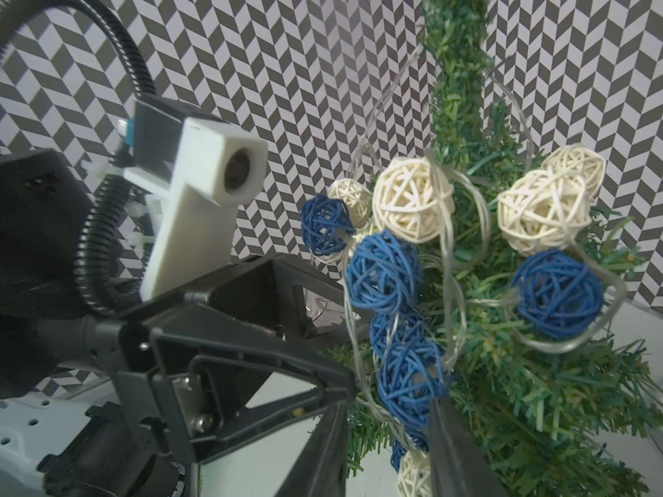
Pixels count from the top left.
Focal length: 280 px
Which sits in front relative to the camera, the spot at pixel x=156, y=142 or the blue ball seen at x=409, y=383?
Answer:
blue ball seen at x=409, y=383
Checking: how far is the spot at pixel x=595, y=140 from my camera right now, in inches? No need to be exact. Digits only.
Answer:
17
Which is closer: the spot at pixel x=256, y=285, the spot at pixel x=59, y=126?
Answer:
spot at pixel x=256, y=285
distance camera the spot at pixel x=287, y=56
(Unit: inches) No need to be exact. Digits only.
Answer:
21
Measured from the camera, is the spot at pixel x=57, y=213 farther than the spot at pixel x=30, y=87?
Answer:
No.
